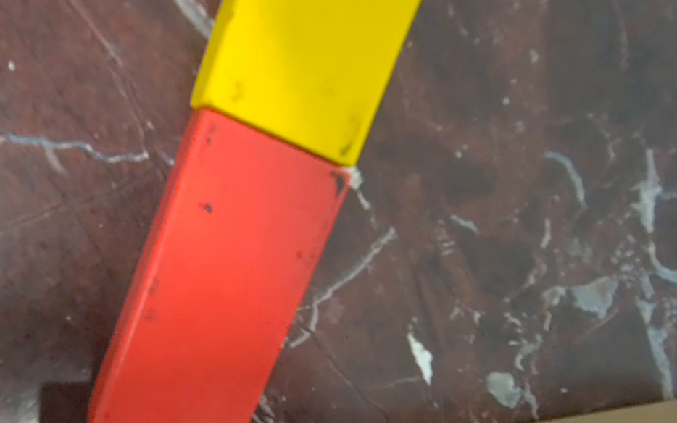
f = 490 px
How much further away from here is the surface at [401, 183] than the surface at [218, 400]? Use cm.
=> 2.8
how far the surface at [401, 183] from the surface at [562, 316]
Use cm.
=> 5.9
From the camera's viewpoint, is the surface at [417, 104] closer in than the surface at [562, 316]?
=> yes
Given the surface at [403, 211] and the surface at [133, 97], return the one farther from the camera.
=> surface at [403, 211]
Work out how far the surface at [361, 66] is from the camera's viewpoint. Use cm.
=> 9.0
